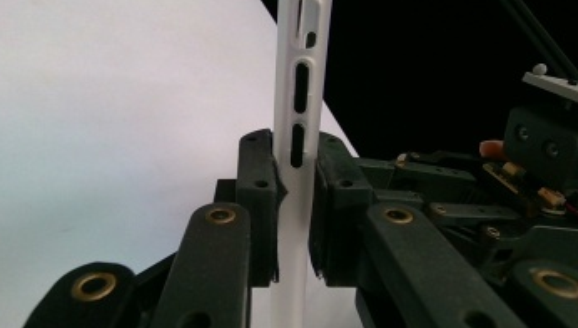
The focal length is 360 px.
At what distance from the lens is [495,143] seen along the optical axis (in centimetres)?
22.7

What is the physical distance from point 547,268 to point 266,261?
0.053 m

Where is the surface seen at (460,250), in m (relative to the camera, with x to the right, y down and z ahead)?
(0.075, 0.038, 0.163)

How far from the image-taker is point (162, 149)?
25.0 centimetres

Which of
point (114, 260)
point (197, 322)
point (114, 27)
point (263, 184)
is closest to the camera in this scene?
point (197, 322)

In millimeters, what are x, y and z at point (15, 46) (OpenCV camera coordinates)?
(-158, -68, 196)

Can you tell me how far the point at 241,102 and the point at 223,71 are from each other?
0.134 ft

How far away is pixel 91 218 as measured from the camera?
0.182 metres

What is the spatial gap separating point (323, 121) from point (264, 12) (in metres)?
0.218

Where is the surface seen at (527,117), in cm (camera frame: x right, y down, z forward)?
(11.8, -2.3, 18.7)

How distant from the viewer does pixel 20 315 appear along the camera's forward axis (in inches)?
5.41

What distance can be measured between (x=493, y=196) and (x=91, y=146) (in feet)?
0.743

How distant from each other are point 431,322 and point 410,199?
0.427 feet

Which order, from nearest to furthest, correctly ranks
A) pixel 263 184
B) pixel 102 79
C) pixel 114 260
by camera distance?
1. pixel 263 184
2. pixel 114 260
3. pixel 102 79

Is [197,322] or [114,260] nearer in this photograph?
[197,322]

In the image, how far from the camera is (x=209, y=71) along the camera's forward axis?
357 millimetres

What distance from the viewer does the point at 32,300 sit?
143mm

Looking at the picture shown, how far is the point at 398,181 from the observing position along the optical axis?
20.5 cm

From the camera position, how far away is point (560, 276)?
0.209 feet

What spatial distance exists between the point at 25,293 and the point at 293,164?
0.130 meters

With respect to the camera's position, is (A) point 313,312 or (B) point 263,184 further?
(A) point 313,312

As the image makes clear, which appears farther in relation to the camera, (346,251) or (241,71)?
(241,71)

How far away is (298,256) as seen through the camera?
11.0cm
